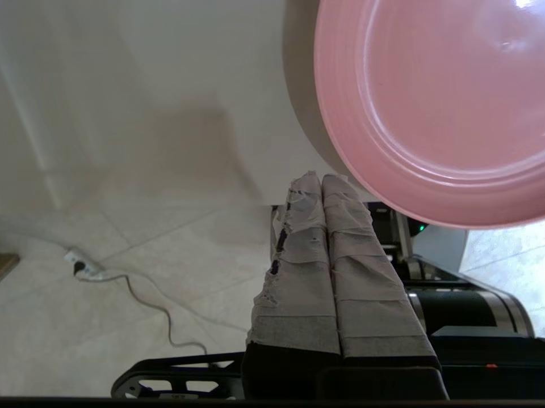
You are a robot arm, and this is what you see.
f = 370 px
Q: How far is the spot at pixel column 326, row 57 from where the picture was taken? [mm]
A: approximately 178 mm
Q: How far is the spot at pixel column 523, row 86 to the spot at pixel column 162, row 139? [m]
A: approximately 0.211 m
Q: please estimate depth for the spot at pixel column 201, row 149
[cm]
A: approximately 23.0 cm
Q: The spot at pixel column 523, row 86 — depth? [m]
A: approximately 0.200 m
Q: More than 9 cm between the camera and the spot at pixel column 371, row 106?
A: yes
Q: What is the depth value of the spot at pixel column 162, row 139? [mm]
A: approximately 228 mm
